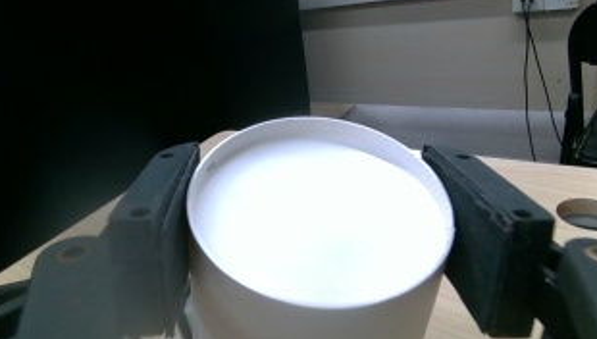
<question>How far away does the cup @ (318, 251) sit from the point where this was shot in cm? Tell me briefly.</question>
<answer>7.9 centimeters.</answer>
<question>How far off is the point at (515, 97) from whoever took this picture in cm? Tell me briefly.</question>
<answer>146.9 centimeters, roughly.</answer>
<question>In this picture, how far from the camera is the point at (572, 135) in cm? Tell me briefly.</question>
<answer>About 98.4 centimeters.</answer>
